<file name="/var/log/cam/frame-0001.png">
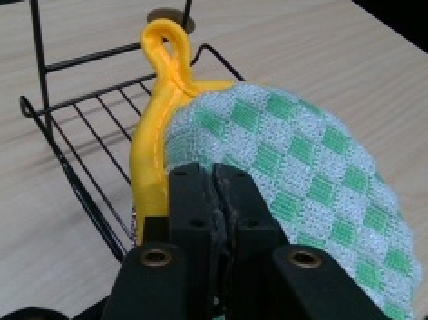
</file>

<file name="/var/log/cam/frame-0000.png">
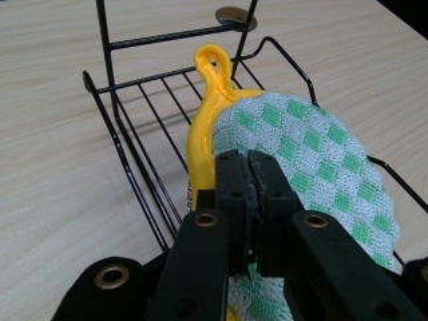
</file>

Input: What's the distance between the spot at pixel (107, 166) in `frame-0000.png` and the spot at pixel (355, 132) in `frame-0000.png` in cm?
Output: 21.3 centimeters.
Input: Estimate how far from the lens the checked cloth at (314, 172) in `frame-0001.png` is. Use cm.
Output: 15.8 centimeters.
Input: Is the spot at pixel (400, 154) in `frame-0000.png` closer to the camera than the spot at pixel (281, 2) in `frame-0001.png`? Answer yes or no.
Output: Yes.
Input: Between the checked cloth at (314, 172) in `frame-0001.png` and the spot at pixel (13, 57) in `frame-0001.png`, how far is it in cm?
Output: 27.6 centimeters.
